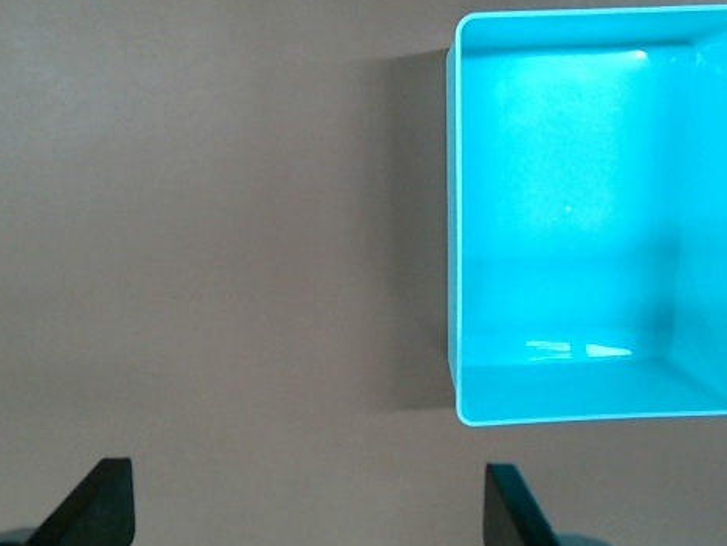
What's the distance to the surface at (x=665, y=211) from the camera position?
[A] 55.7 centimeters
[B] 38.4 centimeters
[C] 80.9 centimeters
A
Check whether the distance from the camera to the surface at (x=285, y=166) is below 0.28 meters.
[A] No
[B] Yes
A
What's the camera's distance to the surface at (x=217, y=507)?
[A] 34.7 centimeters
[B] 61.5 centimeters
B
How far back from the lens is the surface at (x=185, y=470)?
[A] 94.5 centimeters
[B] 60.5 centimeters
B
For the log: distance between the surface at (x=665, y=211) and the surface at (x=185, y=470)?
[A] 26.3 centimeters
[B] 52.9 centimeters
B
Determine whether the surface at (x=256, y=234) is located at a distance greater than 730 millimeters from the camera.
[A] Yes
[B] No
B
